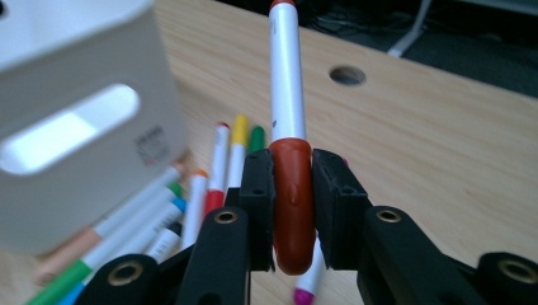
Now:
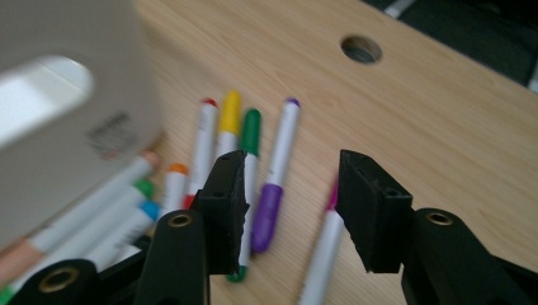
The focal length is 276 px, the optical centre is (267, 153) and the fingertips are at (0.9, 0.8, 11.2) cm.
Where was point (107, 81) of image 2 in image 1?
[149, 102]
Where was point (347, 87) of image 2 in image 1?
[336, 104]
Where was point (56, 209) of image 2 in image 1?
[112, 204]
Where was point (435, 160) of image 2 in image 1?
[420, 153]
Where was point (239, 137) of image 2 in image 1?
[247, 148]
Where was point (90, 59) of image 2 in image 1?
[139, 85]
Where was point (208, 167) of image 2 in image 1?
[224, 170]
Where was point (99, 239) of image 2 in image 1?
[142, 226]
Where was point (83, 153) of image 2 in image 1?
[131, 158]
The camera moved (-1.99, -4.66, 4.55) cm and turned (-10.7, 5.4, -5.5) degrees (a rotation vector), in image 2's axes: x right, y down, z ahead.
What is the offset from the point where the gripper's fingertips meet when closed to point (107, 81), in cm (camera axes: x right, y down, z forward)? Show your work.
Match in image 1: (149, 102)
Lens distortion: small
With the camera's turn undone = (149, 102) rotated by (10.7, -5.4, 5.5) degrees = (117, 28)
Shift in y = 28 - 81 = -53 px
Pixels from centre = 28 - 153 = -125 px
Depth = (focal length * move down - pixels from centre * move ahead) / shift = (276 * (-4.66) - (-125) * 4.55) / (-53) = (-1286.16 - (-568.75)) / (-53) = -717.41 / (-53) = 13.5 cm
Right of the camera = (x - centre x) * depth / focal length = (107 - 267) * 13.5 / 276 = -7.8 cm
Down from the camera = (y - centre y) * depth / focal length = (81 - 153) * 13.5 / 276 = -3.5 cm
From the fingertips = (right, down, depth) - fingertips = (-7.8, -3.5, 13.5) - (0.9, 0.8, 11.2) = (-8.7, -4.3, 2.3) cm
Between the fingers? no
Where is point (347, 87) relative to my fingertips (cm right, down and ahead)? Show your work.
Match in image 1: (336, 104)
Lens distortion: small
With the camera's turn undone = (336, 104) rotated by (10.7, -5.4, 5.5) degrees = (319, 56)
Shift in y = 56 - 87 = -31 px
Pixels from centre = 56 - 153 = -97 px
Depth = (focal length * move down - pixels from centre * move ahead) / shift = (276 * (-4.66) - (-97) * 4.55) / (-31) = (-1286.16 - (-441.35)) / (-31) = -844.81 / (-31) = 27.3 cm
Right of the camera = (x - centre x) * depth / focal length = (347 - 267) * 27.3 / 276 = 7.9 cm
Down from the camera = (y - centre y) * depth / focal length = (87 - 153) * 27.3 / 276 = -6.5 cm
From the fingertips = (right, down, depth) - fingertips = (7.9, -6.5, 27.3) - (0.9, 0.8, 11.2) = (7.0, -7.3, 16.1) cm
Between the fingers? no
